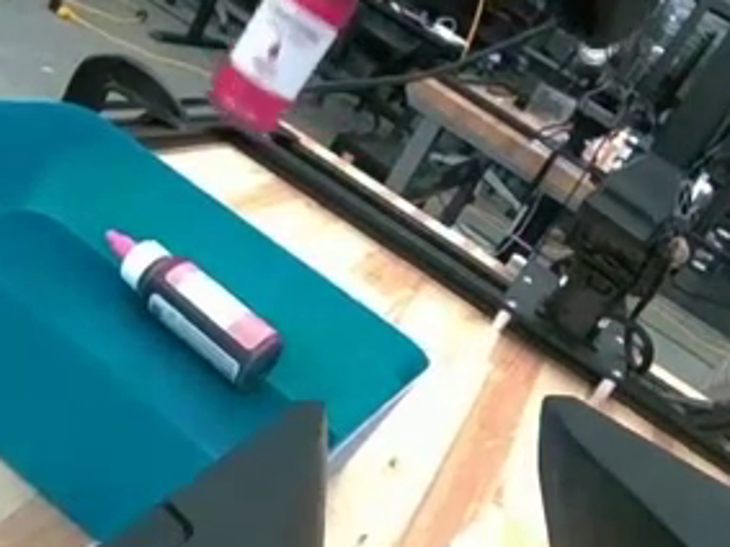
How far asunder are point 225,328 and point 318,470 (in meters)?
0.340

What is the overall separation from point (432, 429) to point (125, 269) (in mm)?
207

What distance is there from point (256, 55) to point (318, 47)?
27mm

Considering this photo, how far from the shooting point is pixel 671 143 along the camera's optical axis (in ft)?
2.272

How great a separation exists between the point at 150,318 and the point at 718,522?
41.0 cm

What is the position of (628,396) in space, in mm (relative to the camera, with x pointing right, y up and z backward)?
(234, -110, -742)

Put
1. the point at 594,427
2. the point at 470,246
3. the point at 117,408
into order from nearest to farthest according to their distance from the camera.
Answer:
the point at 594,427, the point at 117,408, the point at 470,246

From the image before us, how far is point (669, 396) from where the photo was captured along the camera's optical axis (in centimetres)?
74.8

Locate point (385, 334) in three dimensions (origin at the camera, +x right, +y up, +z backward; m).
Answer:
(0.011, -0.032, -0.438)

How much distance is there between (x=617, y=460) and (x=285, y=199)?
26.63 inches

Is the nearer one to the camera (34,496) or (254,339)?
(34,496)

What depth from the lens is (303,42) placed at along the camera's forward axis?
365 millimetres

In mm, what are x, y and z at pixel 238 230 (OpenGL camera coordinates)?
(-69, 23, -458)

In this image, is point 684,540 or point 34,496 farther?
point 34,496

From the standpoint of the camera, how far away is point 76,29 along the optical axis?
372.8 centimetres

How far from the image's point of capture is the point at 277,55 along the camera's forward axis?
14.37 inches

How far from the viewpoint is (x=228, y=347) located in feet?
1.396

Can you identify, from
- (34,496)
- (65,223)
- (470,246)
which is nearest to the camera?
(34,496)

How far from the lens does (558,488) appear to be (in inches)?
3.74

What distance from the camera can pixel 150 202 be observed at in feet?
1.548

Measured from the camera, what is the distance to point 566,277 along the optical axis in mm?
749

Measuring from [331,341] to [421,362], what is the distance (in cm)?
5.2
